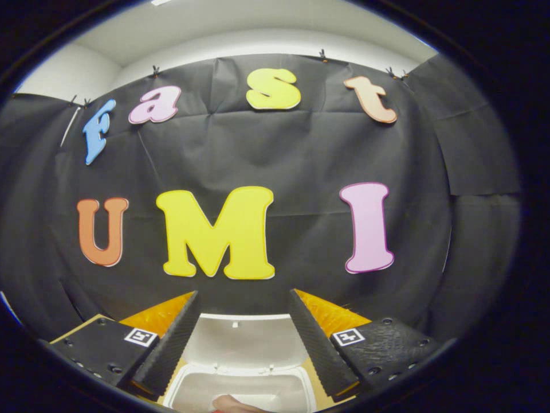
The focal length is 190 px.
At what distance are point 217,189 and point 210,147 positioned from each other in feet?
0.49

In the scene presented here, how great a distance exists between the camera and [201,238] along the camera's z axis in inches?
18.48

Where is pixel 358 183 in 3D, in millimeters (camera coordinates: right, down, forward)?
(251, -77, 500)

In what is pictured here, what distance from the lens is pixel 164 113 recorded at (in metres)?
0.48

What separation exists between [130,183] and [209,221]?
0.33 meters

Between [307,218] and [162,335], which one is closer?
[162,335]

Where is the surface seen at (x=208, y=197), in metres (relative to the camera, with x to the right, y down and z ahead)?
(-0.181, -0.029, 0.479)

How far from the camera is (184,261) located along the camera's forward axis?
0.46 m

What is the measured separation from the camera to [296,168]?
50.8 centimetres

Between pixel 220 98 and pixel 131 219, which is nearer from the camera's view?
pixel 131 219

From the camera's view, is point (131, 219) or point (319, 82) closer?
point (131, 219)

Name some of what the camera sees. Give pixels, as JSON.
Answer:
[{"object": "raised lid", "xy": [245, 339]}]

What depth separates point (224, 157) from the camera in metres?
0.50

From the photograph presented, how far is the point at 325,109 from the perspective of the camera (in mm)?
523

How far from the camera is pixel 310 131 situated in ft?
1.71

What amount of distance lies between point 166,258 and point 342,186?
578 mm

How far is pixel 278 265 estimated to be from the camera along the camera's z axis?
1.583 feet

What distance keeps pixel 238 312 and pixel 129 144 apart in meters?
0.75
